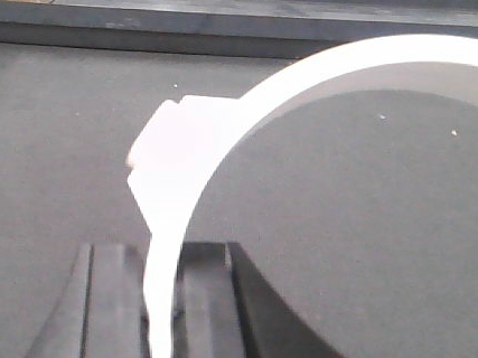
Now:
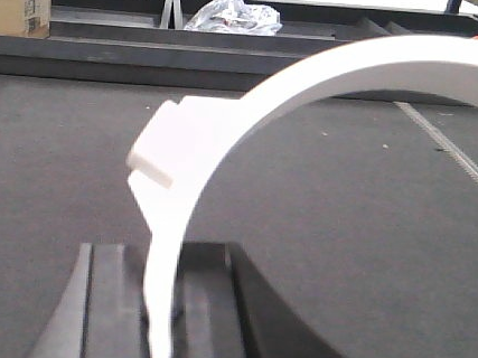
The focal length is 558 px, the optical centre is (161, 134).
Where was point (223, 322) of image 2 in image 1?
on the gripper
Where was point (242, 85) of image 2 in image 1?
[282, 52]
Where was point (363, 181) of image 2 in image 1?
[428, 182]
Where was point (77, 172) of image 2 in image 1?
[96, 178]
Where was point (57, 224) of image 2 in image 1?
[73, 252]
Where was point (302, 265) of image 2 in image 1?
[361, 308]
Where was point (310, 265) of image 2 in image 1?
[371, 308]
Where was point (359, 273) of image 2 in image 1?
[430, 319]
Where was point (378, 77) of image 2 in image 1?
moved
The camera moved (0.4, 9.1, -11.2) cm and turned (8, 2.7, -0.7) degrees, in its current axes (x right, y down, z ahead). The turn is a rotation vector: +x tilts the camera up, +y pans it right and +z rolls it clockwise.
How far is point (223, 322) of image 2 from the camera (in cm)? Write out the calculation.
Match in image 1: it moves with the camera, so can't triangulate
Depth ≈ 8.9 cm
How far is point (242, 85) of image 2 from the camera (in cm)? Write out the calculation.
Match in image 1: (282, 52)
Lens distortion: small
Corrected for the turn = (282, 52) rotated by (-8, -2.7, 0.7) degrees = (254, 132)
Shift in y = 132 − 85 = 47 px
Pixels from centre = 132 − 134 = -2 px
Depth = (focal length × move down − pixels from centre × move ahead) / shift = (558 × 9.1 − (-2) × (-11.2)) / 47 = (5077.8 − 22.4) / 47 = 5055.4 / 47 = 107.6 cm
